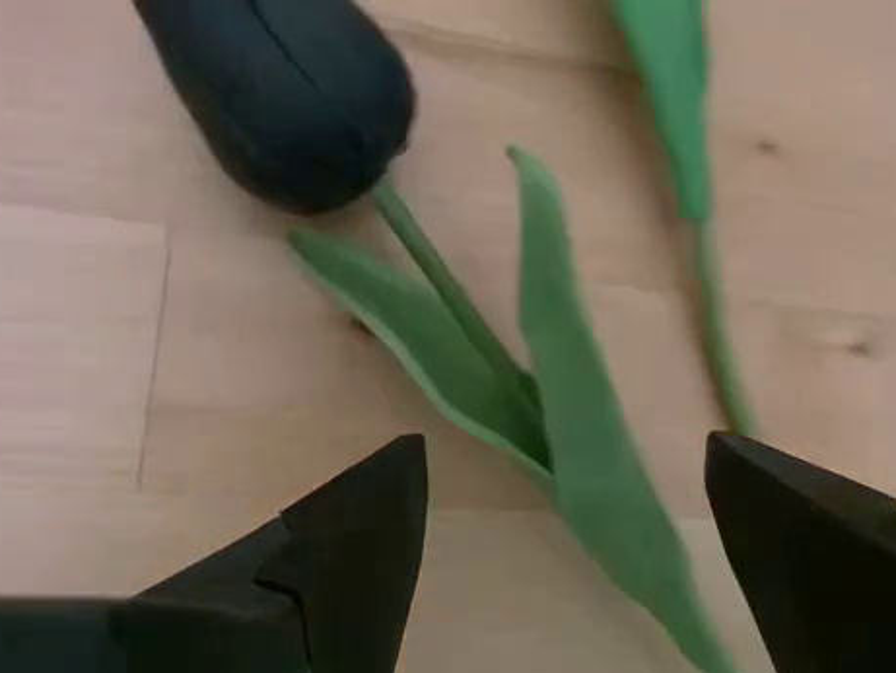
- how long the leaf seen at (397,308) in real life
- 61 mm
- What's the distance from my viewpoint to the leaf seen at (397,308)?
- 122 mm
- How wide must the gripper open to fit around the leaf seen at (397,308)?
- 13 mm
